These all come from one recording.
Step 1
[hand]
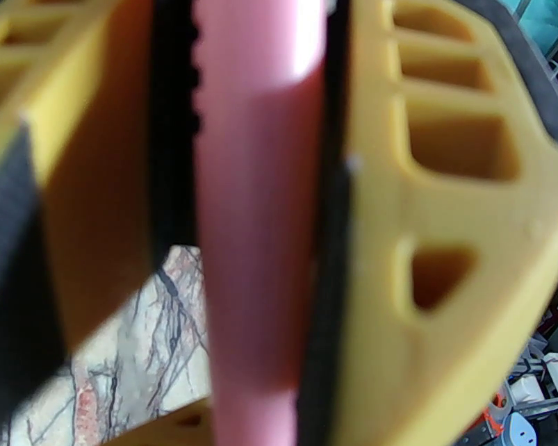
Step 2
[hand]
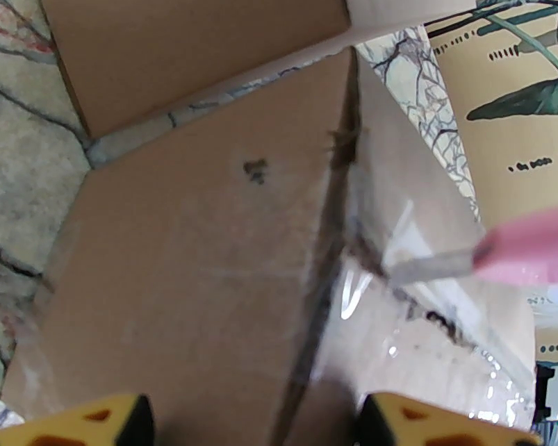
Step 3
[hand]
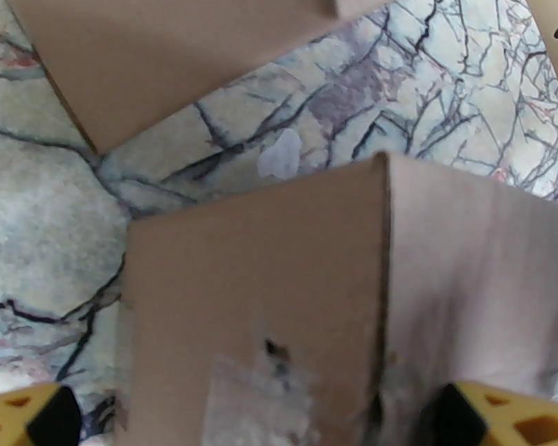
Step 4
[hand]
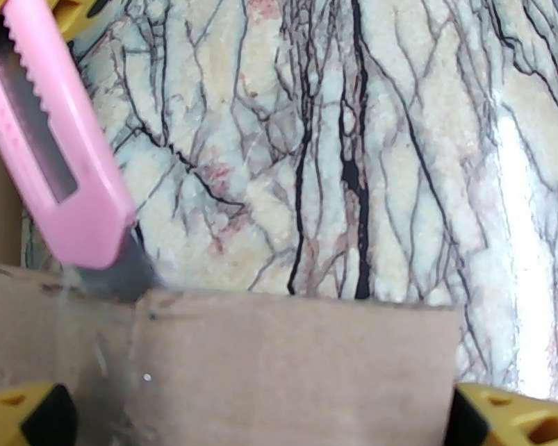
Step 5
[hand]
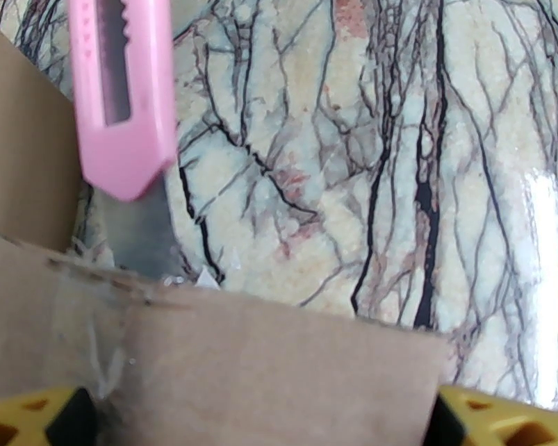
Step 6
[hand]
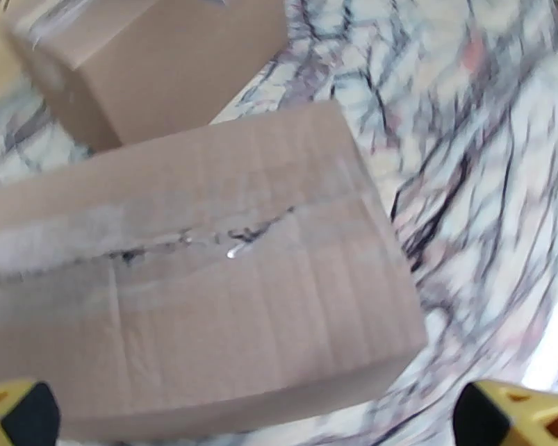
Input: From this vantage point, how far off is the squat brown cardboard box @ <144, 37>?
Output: 0.300 m.
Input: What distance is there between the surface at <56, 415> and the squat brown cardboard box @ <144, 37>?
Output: 0.275 m.
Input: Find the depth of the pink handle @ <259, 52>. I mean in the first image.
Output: 0.042 m.
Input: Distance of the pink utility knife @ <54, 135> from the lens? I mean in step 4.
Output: 0.090 m.
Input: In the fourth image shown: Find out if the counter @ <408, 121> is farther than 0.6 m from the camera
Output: Nope.
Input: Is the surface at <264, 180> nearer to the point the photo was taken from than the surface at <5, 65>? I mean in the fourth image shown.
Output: Nope.
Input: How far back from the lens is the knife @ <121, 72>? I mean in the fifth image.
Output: 0.097 m.
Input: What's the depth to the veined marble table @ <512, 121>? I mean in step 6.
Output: 0.404 m.
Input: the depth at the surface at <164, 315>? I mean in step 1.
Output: 0.503 m.
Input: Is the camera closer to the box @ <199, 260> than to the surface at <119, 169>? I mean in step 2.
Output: Yep.
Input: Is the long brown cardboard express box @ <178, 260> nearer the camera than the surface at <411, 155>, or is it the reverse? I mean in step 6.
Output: The long brown cardboard express box @ <178, 260>.
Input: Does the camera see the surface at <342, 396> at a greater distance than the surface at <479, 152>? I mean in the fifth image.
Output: Nope.
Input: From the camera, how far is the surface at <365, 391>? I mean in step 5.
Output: 0.080 m.
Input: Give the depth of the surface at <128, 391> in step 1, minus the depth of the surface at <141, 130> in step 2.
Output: 0.152 m.
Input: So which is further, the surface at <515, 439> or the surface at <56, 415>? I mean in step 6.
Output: The surface at <56, 415>.
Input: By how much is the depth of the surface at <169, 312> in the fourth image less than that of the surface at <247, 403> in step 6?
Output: 0.088 m.
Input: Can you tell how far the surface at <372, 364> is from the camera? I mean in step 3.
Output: 0.072 m.
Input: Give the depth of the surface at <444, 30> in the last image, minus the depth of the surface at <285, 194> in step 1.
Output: 0.424 m.
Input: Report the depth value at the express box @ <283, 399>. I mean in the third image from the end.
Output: 0.082 m.
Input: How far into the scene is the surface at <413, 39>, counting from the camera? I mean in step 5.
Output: 0.285 m.
